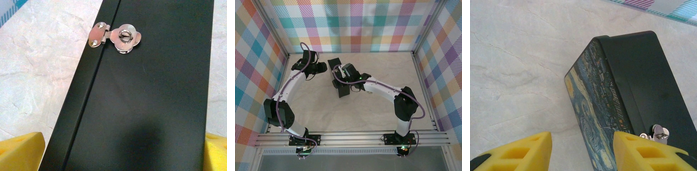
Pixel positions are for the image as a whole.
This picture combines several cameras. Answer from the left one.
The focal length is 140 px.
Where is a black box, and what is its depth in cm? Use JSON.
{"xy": [149, 106], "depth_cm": 8.1}
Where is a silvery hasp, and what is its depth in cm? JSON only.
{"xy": [117, 37], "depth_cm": 9.8}
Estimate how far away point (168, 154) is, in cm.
7.1
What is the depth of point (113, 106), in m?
0.084
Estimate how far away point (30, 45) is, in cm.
36.6
